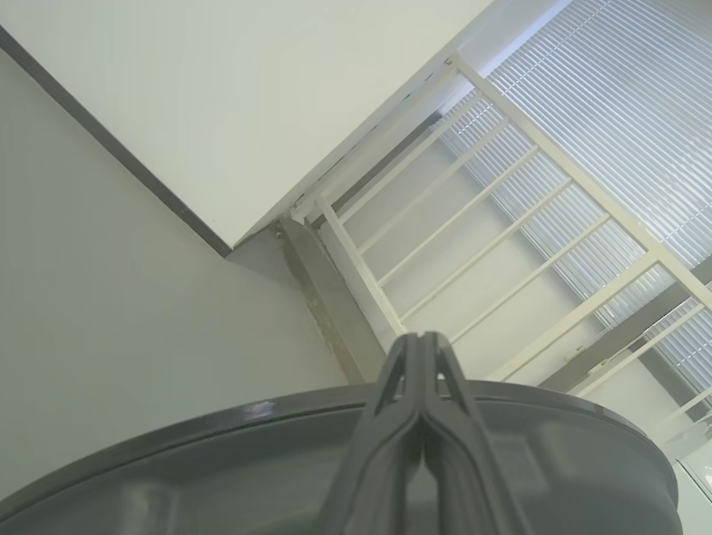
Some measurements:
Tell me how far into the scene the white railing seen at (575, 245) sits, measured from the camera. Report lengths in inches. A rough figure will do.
45
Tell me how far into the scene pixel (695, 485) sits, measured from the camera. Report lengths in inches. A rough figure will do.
14
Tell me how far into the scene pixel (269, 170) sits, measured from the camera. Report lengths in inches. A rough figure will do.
47
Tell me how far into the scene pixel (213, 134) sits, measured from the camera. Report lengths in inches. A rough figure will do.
48
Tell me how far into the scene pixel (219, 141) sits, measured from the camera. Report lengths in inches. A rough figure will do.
48
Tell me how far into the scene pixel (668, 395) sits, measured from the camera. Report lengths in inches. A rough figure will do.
38
